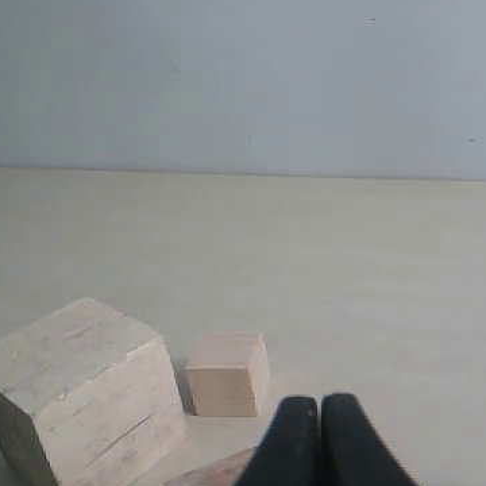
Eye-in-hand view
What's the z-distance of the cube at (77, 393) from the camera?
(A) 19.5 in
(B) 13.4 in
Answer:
(B)
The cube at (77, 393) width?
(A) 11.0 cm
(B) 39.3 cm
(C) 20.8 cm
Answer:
(A)
